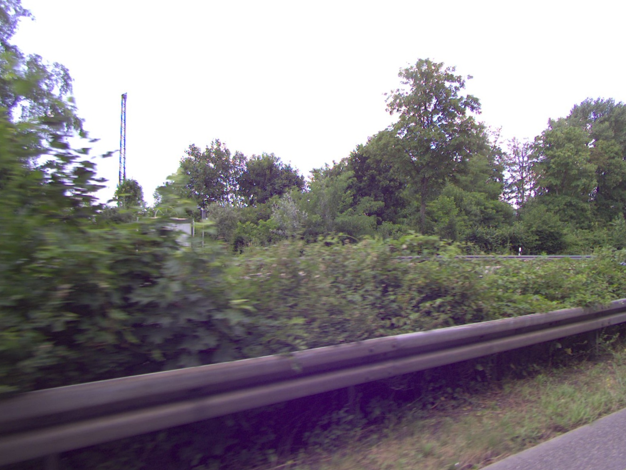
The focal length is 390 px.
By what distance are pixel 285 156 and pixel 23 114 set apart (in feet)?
142

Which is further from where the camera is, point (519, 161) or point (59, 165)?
point (519, 161)

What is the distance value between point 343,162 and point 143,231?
128 feet

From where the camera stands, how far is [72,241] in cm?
219

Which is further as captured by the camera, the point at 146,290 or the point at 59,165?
the point at 59,165

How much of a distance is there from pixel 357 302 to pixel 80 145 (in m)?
2.21

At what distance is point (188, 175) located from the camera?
39318mm

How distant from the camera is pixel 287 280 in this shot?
2.94m

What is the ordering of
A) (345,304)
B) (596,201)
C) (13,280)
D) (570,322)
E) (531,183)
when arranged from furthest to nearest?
1. (596,201)
2. (531,183)
3. (570,322)
4. (345,304)
5. (13,280)

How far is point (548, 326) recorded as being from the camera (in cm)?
429

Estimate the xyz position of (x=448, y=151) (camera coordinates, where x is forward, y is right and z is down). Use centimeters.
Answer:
(2964, 1017, -602)

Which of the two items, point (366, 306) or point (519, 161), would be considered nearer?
point (366, 306)

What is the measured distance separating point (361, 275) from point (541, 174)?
247 feet

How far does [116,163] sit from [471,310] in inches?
1930

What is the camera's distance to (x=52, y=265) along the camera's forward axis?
88.0 inches

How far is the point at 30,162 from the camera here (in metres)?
2.43

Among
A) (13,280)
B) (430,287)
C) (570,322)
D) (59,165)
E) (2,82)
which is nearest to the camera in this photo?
(13,280)

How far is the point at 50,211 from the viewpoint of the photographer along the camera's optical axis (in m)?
2.32

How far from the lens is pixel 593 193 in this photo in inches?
2956

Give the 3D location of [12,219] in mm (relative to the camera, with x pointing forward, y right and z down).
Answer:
(2227, -1704, -84)

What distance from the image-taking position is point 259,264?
337 centimetres

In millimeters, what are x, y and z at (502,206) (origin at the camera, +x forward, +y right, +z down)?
(51583, 24753, -3591)

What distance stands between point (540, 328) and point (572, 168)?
7306 centimetres
